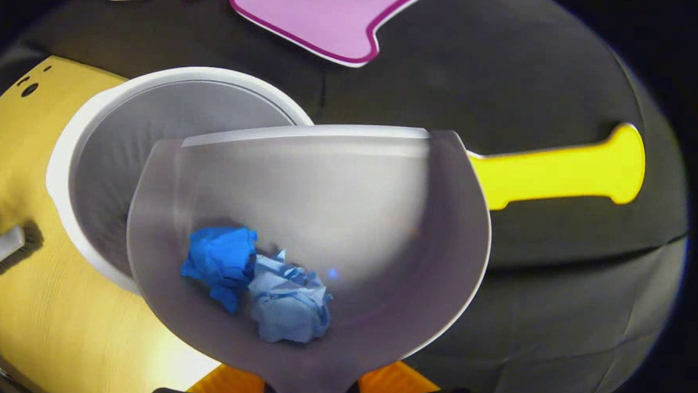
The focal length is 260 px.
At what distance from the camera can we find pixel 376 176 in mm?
153

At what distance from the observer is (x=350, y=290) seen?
0.141m

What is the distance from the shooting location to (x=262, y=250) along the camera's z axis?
14.2 cm

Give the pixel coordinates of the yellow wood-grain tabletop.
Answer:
[39, 309]

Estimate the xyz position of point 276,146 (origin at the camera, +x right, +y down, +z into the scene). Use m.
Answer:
(-0.042, -0.035, 0.145)

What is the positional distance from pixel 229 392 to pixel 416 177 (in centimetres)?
16.2

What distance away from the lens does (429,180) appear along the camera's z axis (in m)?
0.158

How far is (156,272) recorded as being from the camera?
10.1 cm

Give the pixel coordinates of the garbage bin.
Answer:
(117,136)

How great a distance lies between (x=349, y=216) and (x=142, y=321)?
0.361 m

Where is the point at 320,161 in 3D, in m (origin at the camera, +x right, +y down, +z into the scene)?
(-0.016, -0.024, 0.149)

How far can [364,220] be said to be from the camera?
6.00 inches

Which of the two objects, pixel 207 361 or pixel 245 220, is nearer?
pixel 245 220

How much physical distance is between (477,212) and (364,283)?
8.3cm

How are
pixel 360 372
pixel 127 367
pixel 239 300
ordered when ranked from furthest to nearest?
1. pixel 127 367
2. pixel 239 300
3. pixel 360 372

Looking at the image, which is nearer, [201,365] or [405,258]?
[405,258]

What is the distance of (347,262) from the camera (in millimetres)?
147

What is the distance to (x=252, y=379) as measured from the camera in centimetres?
7.1

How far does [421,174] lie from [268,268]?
0.373 feet

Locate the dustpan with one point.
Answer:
[354,199]
